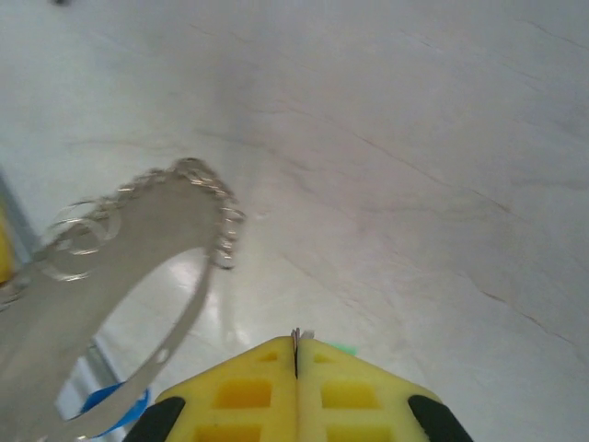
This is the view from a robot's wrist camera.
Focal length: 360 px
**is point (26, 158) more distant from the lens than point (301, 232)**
yes

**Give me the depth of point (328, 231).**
24.9 cm

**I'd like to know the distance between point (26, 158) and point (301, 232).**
28.0 cm

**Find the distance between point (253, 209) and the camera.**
26.7 cm

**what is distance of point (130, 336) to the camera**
27.8 cm

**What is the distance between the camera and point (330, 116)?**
26.3 cm

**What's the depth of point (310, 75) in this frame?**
27.3 cm

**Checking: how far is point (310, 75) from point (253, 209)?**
11.1 cm

